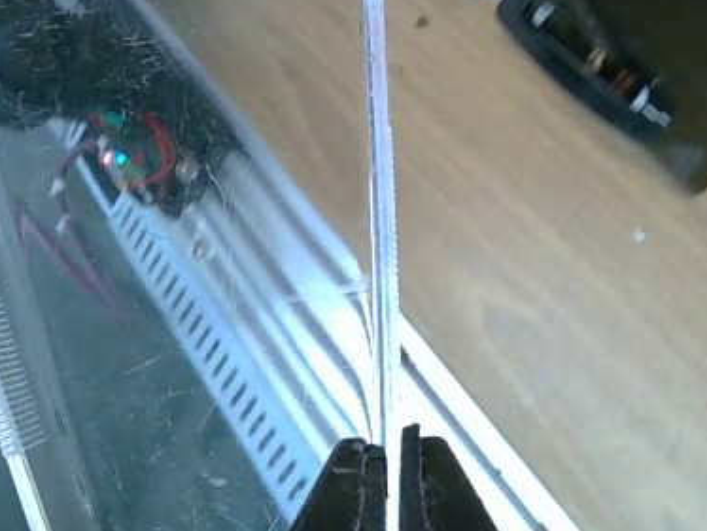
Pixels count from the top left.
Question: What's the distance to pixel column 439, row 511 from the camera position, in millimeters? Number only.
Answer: 71

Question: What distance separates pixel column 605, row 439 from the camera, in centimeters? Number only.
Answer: 30.0

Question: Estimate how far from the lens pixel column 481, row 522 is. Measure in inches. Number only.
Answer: 2.7

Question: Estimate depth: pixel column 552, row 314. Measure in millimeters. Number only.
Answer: 316

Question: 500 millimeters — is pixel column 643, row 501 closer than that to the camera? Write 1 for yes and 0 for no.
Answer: 1

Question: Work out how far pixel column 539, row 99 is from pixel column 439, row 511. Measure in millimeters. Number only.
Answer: 279

